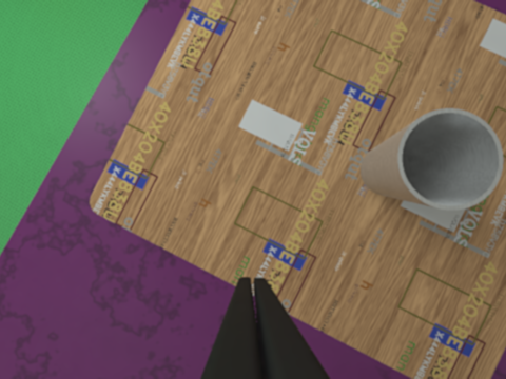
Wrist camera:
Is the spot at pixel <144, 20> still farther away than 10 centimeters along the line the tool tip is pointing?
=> Yes.
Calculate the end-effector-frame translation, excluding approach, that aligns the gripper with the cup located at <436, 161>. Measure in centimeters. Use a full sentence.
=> In the plane normal to the approach direction, the tool must move to align with the cup located at <436, 161> by 17.0 centimeters right and 2.7 centimeters up.
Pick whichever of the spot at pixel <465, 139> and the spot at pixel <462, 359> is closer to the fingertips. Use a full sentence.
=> Of the spot at pixel <465, 139> and the spot at pixel <462, 359>, the one with less distance to the fingertips is the spot at pixel <465, 139>.
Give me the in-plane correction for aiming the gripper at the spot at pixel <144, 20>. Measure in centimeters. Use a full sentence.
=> The planar move that aligns the end effector with the spot at pixel <144, 20> is 10.4 centimeters left and 16.0 centimeters up.
